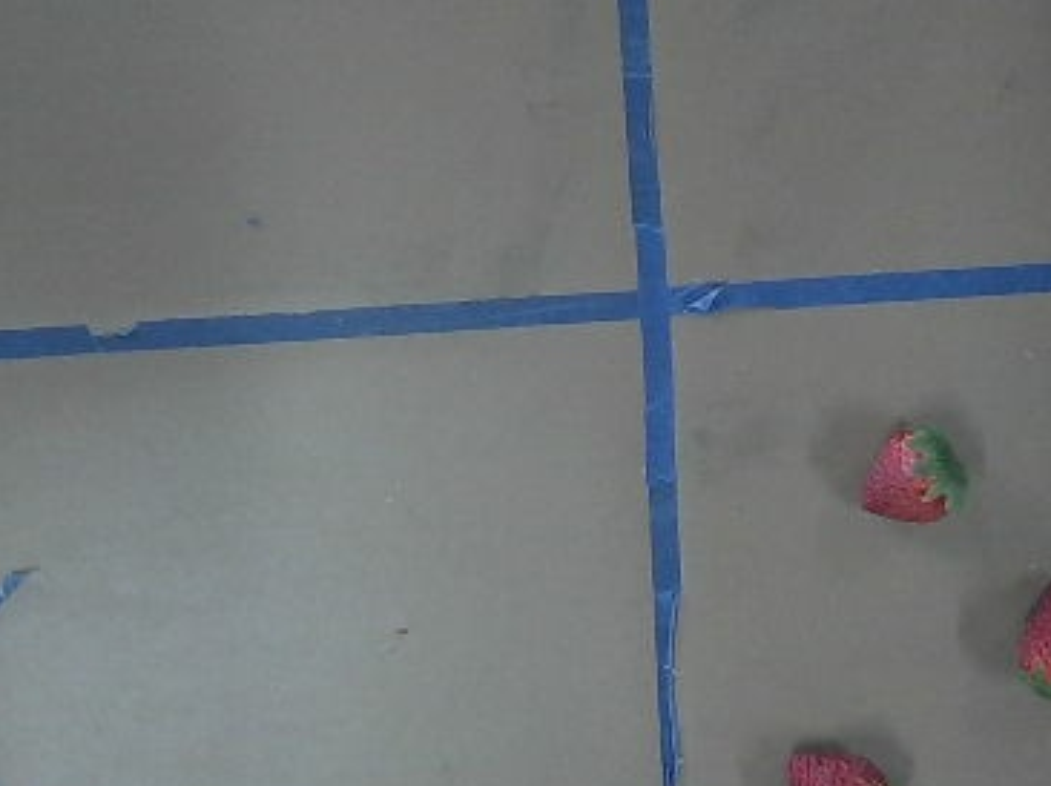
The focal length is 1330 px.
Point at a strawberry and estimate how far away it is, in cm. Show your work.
Pixel: (914, 480)
Edge pixels: (868, 474), (966, 474)
Apparent size = 966 − 868 = 98 px
Physical size ≈ 3.2 cm
Depth = focal length × physical size ÷ apparent size = 1330 × 3.2 ÷ 98 = 43.4 cm
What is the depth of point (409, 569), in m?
0.460
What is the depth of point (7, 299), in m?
0.443
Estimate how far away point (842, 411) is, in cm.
45.8
